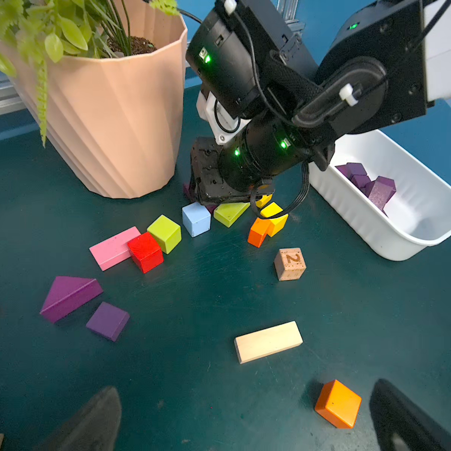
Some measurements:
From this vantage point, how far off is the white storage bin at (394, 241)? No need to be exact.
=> ~0.35 m
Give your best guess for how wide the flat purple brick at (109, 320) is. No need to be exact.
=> ~0.03 m
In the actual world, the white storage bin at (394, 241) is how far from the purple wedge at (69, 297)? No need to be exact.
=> ~0.40 m
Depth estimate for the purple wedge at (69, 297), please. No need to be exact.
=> ~0.26 m
